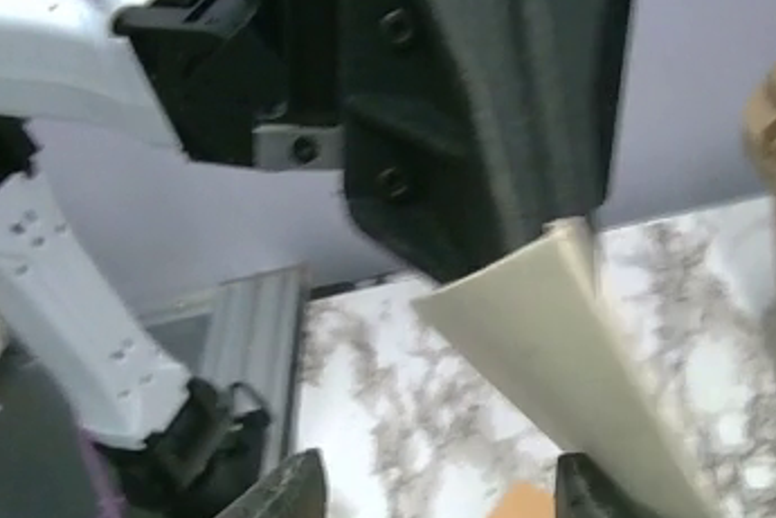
Looking at this frame, should the TCP go left to align with the letter at (585, 352)?
Nope
Guess how far the letter at (585, 352) is from the lens. (in inches)
Looks like 5.0 inches.
